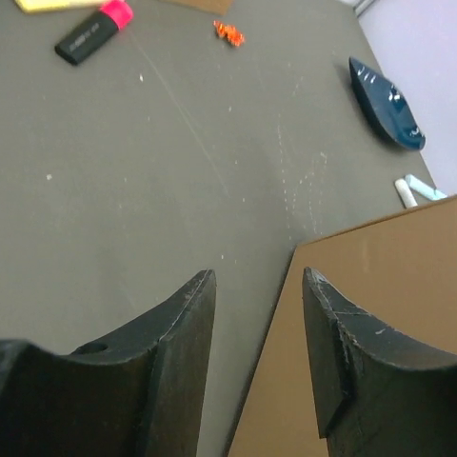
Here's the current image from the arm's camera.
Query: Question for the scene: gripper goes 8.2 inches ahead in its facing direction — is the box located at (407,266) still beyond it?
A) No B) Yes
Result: A) No
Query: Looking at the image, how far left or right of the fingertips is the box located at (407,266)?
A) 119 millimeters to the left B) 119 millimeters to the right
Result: B) 119 millimeters to the right
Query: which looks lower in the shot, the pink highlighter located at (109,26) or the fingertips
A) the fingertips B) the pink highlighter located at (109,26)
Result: A) the fingertips
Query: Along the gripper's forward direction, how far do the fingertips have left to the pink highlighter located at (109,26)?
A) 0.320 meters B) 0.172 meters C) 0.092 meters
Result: A) 0.320 meters
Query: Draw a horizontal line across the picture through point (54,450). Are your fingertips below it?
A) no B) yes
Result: A) no
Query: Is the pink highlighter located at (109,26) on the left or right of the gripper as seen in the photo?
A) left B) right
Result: A) left
